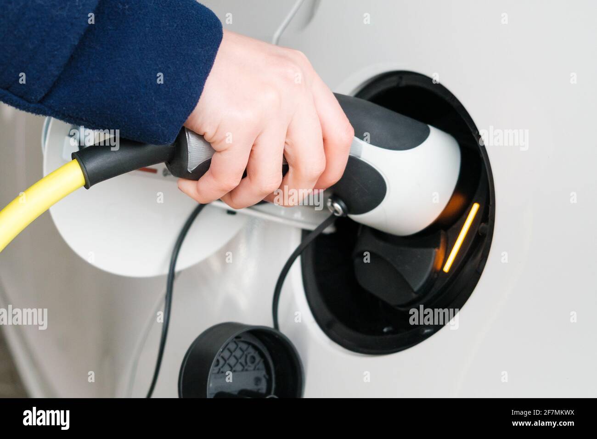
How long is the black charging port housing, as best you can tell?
6.6 inches
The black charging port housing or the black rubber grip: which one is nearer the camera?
the black rubber grip
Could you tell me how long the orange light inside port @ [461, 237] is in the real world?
1.8 inches
